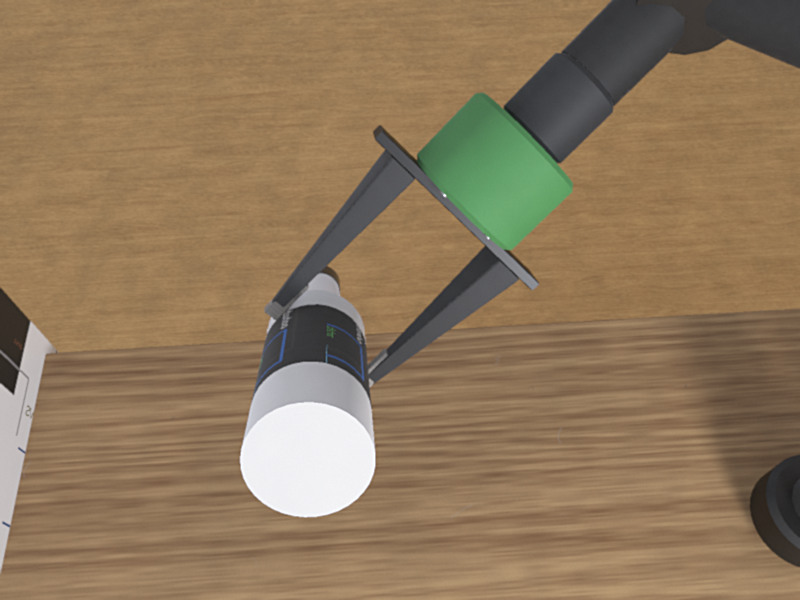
Which of the two, the point at (137, 320) or the bottle at (311, 407), is further from the camera? Answer in JSON.

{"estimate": "point at (137, 320)"}

distance camera the point at (791, 468)
(in centimeters) Answer in JSON.

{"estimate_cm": 48.3}

The point at (791, 468) is how far from the bottle at (311, 407)? (in centimeters) Answer in JSON.

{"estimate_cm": 34.0}

